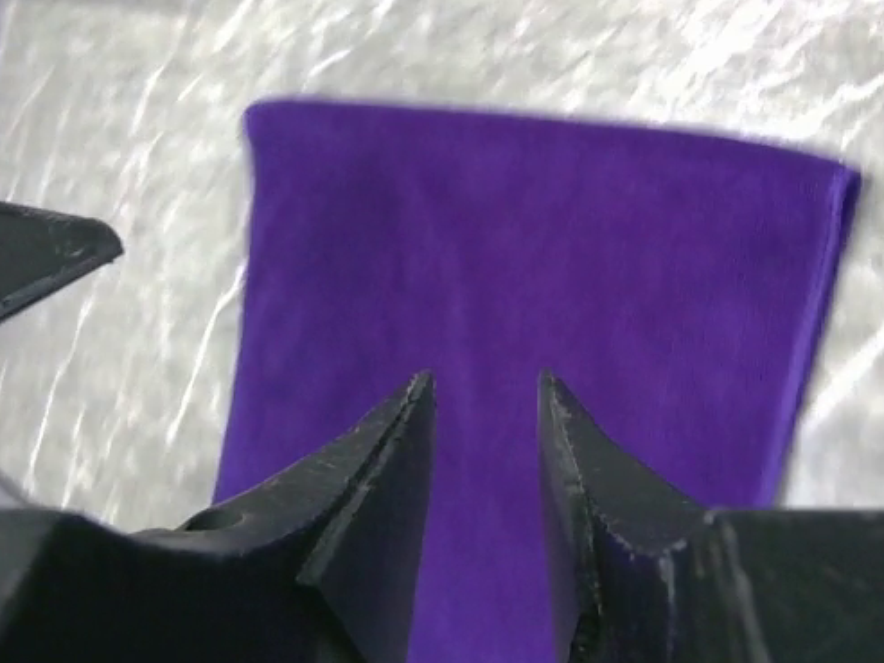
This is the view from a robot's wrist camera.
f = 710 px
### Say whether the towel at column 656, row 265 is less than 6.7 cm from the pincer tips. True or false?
False

